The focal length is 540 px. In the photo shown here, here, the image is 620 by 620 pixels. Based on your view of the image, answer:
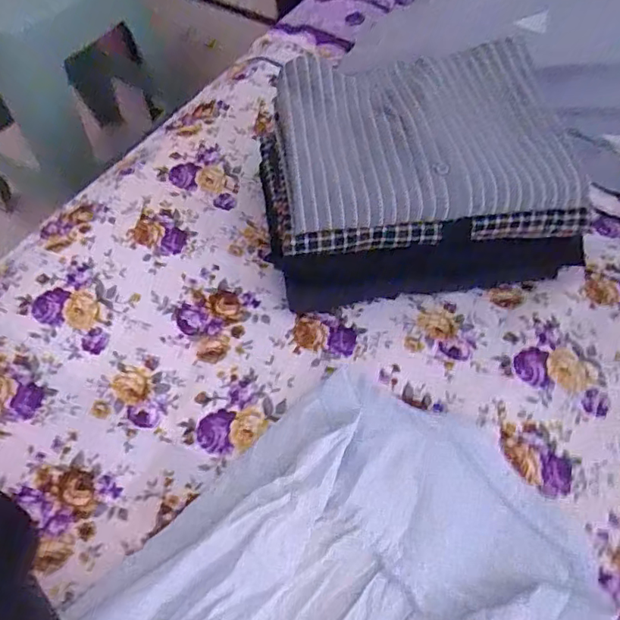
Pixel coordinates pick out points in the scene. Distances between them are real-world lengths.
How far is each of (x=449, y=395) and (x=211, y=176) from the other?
0.346 m

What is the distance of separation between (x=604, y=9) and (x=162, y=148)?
51.6 cm

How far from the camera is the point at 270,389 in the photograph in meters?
0.463

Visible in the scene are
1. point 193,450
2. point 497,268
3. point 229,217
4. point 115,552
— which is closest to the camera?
point 115,552

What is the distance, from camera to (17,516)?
0.303m

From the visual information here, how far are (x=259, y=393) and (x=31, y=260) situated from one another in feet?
0.910

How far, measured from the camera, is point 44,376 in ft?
1.563

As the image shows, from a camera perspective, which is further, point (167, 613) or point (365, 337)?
point (365, 337)

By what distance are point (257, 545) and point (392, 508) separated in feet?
0.334

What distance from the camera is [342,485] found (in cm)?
41.0

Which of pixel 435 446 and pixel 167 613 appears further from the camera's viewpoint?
pixel 435 446

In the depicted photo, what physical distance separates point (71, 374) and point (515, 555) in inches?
15.36

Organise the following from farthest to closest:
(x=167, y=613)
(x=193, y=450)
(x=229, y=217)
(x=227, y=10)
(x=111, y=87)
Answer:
(x=111, y=87), (x=227, y=10), (x=229, y=217), (x=193, y=450), (x=167, y=613)

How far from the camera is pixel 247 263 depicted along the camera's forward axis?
0.544 metres

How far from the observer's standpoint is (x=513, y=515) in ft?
1.306

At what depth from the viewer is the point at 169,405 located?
469 millimetres

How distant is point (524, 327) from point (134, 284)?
369mm

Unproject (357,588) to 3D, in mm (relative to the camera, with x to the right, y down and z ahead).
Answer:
(33, 196, 380)

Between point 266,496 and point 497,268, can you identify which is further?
point 497,268

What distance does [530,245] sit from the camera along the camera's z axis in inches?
19.62

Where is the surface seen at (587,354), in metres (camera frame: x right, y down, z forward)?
(0.247, 0.039, 0.480)

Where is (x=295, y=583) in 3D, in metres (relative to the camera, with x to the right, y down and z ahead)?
(-0.010, 0.193, 0.381)

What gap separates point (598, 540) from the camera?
401 millimetres
